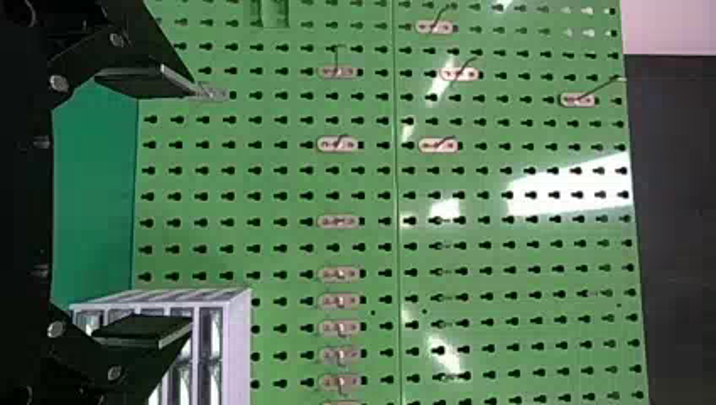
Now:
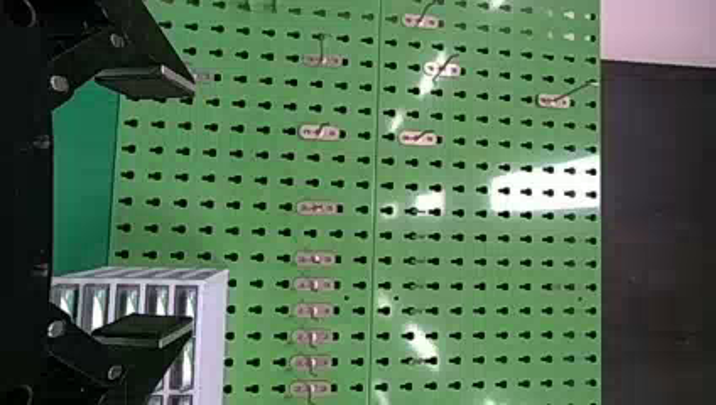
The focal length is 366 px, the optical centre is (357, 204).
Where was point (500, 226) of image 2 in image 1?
[529, 232]
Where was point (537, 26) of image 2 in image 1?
[555, 24]
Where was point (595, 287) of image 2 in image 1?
[634, 292]
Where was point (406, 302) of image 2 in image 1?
[434, 315]
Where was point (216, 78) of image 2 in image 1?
[232, 95]
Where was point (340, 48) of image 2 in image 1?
[354, 58]
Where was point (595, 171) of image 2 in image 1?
[625, 169]
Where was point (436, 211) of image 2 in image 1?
[461, 219]
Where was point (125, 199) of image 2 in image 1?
[146, 221]
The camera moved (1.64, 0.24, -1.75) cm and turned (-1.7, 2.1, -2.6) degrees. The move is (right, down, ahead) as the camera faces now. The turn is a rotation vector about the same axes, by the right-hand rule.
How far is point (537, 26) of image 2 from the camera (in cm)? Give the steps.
Same point in image 1: (555, 24)
Lens distortion: small
Corrected for the turn = (555, 24) rotated by (1.7, -2.1, 2.6) degrees = (549, 23)
Parallax in x = 549 - 537 = 12 px
Pixels from centre = 549 - 357 = 192 px
Depth = (focal length · move right - pixels from centre · move ahead) / parallax = (366 · 1.64 - 192 · (-1.75)) / 12 = (600.24 - (-336)) / 12 = 936.24 / 12 = 78.0 cm
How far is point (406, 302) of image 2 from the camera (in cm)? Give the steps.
Same point in image 1: (434, 315)
Lens distortion: small
Corrected for the turn = (434, 315) rotated by (1.7, -2.1, 2.6) degrees = (415, 306)
Parallax in x = 415 - 406 = 9 px, too small to triangulate
Depth ≈ 73.2 cm
